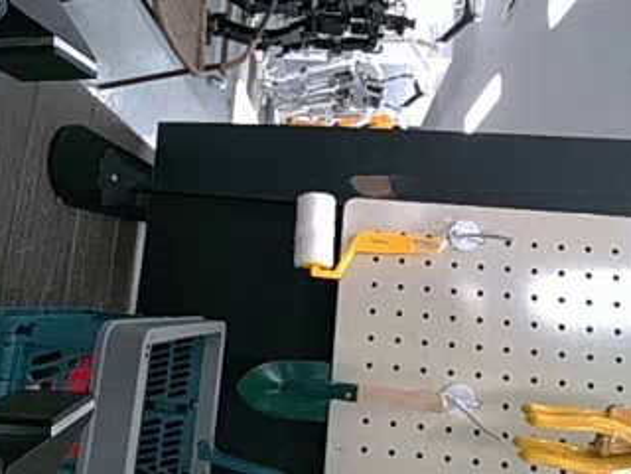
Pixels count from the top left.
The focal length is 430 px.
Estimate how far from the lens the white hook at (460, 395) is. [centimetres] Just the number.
45.0
